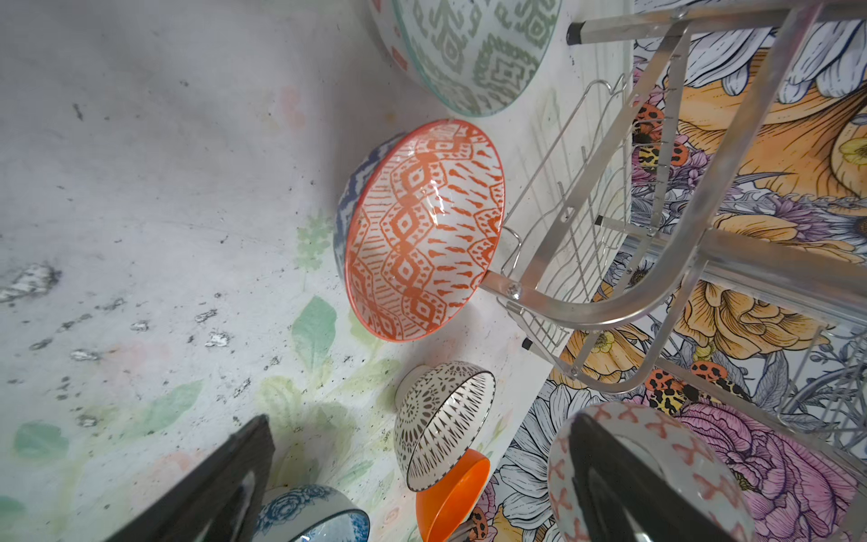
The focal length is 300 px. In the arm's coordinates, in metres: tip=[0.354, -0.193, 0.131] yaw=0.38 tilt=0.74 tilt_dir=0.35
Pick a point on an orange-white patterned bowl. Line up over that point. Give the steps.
Orange-white patterned bowl: pixel (422, 235)
Where the gripper would land: (275, 279)
Gap right in the image ≈ 0.097 m
Gap up in the image ≈ 0.001 m
Image right, in the arm's axes = (cos(yaw), sin(yaw)) = (cos(0.38), sin(0.38)) = (0.929, 0.371)
Image up, in the arm's axes = (-sin(yaw), cos(yaw)) = (-0.371, 0.929)
Move = gap right × image right + gap up × image up = 0.097 × (0.929, 0.371) + 0.001 × (-0.371, 0.929) = (0.090, 0.037) m
New position = tip + move = (0.354, -0.193) + (0.090, 0.037) = (0.444, -0.156) m
Length of the move = √(0.090² + 0.037²) = 0.097 m
Lined up before moving (within 0.02 m)? 0.097 ≥ 0.02, so no
